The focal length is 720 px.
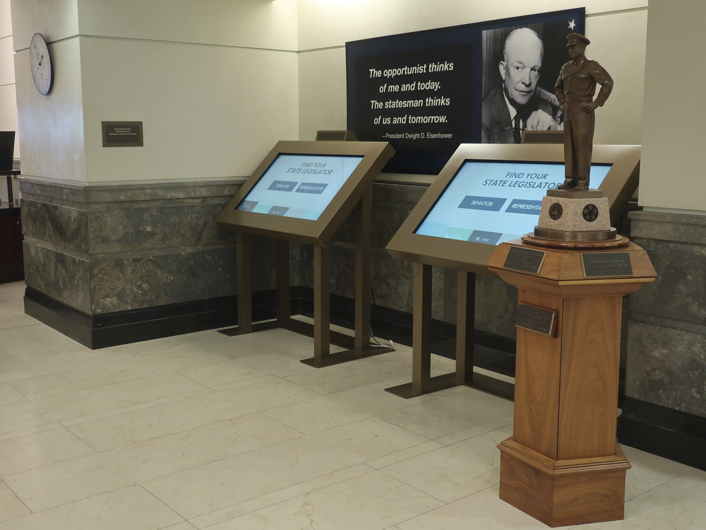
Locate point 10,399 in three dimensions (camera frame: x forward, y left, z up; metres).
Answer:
(4.19, 1.99, -0.78)

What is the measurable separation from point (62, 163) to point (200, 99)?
3.75 ft

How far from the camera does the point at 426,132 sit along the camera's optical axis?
5019 millimetres

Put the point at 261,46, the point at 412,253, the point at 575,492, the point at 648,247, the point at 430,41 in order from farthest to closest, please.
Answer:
1. the point at 261,46
2. the point at 430,41
3. the point at 412,253
4. the point at 648,247
5. the point at 575,492

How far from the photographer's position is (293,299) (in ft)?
20.6

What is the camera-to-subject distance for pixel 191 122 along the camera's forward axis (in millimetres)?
5585

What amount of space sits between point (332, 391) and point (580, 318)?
1.93m

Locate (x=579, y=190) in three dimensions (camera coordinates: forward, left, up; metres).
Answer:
(2.78, -0.88, 0.29)

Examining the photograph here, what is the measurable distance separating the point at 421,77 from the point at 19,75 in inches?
133

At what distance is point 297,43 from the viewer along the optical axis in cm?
609

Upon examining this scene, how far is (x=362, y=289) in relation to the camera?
4.91 meters

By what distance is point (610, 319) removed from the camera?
9.05ft

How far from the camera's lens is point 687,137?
306cm

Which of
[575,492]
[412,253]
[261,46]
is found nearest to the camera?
[575,492]

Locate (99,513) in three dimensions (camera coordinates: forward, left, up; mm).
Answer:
(2864, 1006, -985)

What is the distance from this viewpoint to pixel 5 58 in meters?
9.37

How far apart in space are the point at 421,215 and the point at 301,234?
935 mm

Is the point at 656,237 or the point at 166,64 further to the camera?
the point at 166,64

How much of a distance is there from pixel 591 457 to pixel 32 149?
16.5ft

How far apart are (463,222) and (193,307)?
2.65 m

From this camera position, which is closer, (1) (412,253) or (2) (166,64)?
(1) (412,253)

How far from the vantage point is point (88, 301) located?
5.27 m

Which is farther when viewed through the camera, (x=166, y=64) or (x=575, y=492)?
(x=166, y=64)
